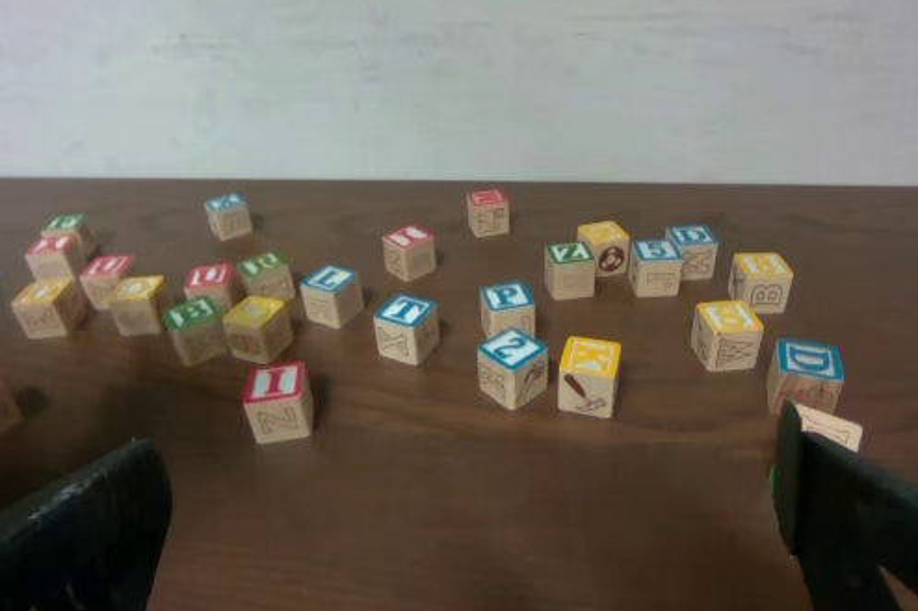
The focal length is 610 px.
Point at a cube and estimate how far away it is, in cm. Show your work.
Location: (277, 398)
Edges: (271, 366), (284, 439)
Span in the image = √((284 − 271)² + (439 − 366)²) = 74 px
Actual span ≈ 4.0 cm
Distance from the camera = focal length × actual span ÷ span in the image = 610 × 4.0 ÷ 74 = 33.0 cm
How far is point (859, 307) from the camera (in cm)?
41.3
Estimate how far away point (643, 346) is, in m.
0.39
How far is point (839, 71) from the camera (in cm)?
52.6
